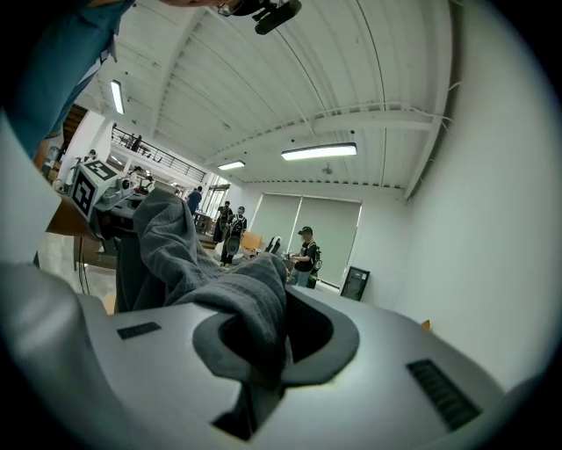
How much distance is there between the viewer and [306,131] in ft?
6.041

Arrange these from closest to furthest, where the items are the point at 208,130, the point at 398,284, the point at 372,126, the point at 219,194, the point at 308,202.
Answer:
the point at 372,126 → the point at 398,284 → the point at 208,130 → the point at 308,202 → the point at 219,194

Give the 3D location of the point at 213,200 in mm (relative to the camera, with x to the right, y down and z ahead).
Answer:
(-2675, -744, 4750)

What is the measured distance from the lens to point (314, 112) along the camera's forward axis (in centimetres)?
159.1

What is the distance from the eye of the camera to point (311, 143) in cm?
221.8

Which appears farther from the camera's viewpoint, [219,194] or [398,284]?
[219,194]

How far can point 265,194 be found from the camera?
15.420ft

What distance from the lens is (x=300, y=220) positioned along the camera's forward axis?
3818 millimetres

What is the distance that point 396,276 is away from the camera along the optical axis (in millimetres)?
2075

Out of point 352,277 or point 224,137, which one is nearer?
point 352,277

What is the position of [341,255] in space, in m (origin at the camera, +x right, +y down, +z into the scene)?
(1.385, 0.844, 2.987)

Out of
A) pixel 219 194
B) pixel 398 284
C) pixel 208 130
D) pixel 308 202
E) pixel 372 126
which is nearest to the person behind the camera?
pixel 372 126

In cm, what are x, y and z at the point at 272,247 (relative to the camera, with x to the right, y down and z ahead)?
(-31.1, 79.2, 380.4)

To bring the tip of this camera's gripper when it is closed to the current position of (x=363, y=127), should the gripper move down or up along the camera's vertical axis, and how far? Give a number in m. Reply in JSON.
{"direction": "up", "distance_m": 1.259}

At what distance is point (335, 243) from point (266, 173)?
2.849 metres

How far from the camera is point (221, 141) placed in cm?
292.2

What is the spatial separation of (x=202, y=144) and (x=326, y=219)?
4094 millimetres

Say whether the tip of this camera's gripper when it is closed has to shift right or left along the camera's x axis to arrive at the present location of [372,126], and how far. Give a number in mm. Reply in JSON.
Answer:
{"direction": "right", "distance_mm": 1131}

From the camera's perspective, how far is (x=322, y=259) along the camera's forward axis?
10.526 feet

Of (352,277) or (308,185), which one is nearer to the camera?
(352,277)

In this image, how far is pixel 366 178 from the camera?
2.683 metres

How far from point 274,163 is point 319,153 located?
68.28 inches

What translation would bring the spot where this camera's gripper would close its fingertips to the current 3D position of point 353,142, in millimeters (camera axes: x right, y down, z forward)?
(917, -1058, 1363)

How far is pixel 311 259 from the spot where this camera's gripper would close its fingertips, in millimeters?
2338

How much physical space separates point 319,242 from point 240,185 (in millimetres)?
3439

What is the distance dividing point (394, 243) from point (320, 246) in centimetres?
172.2

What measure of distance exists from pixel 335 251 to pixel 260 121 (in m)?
3.208
